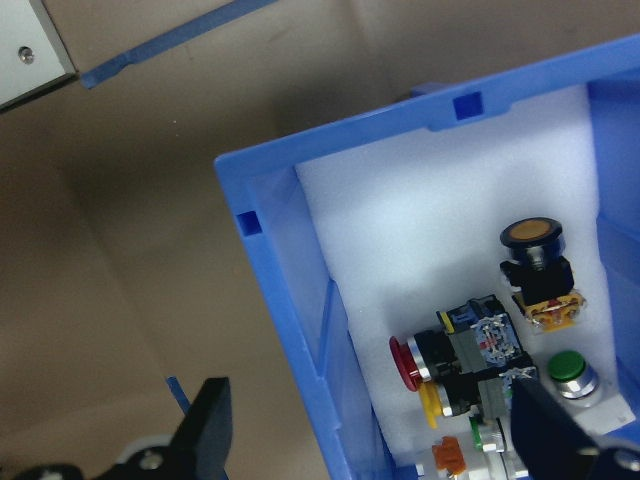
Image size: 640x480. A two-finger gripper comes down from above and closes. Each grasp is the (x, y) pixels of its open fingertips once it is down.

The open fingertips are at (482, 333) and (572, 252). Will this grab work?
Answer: No

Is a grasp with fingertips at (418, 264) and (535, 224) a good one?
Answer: No

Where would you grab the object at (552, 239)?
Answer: [[487, 271], [567, 245]]

